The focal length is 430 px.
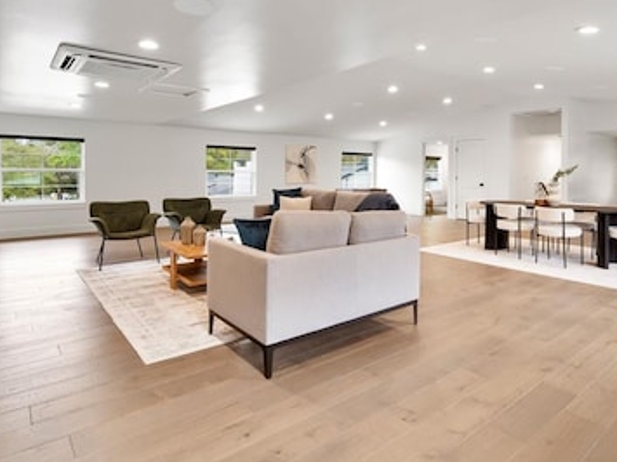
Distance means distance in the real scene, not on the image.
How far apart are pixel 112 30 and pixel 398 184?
9766 mm

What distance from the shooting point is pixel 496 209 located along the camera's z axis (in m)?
5.92

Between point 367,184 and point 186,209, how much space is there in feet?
23.7

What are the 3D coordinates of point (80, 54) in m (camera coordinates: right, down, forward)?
(-1.89, -1.50, 3.55)

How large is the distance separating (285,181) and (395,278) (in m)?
8.28

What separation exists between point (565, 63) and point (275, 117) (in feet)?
19.3

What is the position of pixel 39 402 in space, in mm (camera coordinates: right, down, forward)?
(-1367, 853, 2420)

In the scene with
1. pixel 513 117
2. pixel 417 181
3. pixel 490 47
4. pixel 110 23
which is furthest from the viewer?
pixel 417 181

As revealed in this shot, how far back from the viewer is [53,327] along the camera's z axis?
3.48 metres

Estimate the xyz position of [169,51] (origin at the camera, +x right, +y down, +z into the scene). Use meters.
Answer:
(-1.18, -1.56, 3.59)

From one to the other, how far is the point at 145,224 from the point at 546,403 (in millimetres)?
5036

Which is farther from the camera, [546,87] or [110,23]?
[546,87]

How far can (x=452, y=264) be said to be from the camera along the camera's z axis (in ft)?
17.9

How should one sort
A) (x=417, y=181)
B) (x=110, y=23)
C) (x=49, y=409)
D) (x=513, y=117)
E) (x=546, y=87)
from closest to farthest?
1. (x=49, y=409)
2. (x=110, y=23)
3. (x=546, y=87)
4. (x=513, y=117)
5. (x=417, y=181)

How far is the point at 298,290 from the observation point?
2.67 m

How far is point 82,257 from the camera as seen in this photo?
6077 mm

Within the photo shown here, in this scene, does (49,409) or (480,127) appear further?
(480,127)

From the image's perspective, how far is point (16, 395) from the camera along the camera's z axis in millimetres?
2496

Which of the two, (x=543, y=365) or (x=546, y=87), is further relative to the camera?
(x=546, y=87)

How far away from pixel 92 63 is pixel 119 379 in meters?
2.76

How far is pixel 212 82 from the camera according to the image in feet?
15.8

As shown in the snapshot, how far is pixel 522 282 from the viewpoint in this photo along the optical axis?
4562mm

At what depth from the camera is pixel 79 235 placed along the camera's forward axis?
26.9 feet
